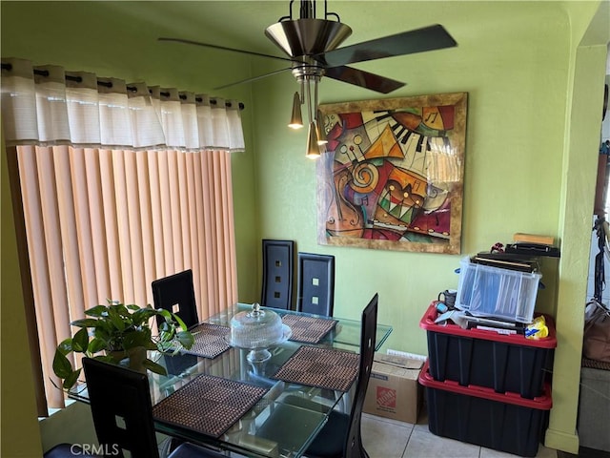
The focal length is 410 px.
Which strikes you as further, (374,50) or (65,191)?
(65,191)

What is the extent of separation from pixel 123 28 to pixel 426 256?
2365 mm

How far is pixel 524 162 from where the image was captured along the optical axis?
103 inches

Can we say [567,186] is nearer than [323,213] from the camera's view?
Yes

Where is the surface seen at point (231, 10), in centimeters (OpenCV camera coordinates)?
(-42, -126, 238)

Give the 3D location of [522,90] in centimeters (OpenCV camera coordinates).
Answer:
(135, -86, 256)

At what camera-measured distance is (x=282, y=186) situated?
3.41 meters

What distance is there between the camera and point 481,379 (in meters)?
2.43

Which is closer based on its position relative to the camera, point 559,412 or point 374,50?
point 374,50

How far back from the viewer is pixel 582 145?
2.18 metres

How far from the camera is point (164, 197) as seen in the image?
2.61 metres

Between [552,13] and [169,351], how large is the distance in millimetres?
2846

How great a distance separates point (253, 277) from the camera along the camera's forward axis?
3.57 metres

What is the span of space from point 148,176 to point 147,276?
0.61 meters

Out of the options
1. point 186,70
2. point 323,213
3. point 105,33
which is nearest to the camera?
point 105,33

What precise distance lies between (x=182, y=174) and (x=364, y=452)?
197 cm

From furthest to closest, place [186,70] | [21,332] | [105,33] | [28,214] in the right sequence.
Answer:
[186,70] → [105,33] → [28,214] → [21,332]

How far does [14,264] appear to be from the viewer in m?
0.66

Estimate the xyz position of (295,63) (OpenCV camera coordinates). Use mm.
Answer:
(-35, -647, 1620)

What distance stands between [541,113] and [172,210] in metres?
2.39

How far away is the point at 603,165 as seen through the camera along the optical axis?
2.63 metres

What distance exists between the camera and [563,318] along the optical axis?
2.33 metres

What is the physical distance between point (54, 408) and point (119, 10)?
6.84ft
